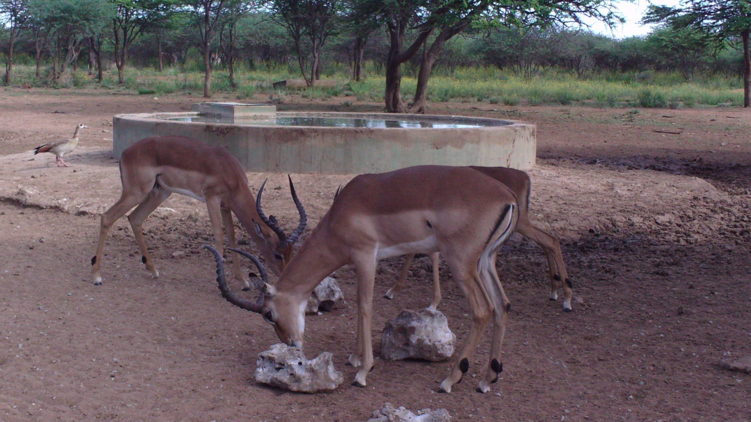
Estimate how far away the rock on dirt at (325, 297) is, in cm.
622.7
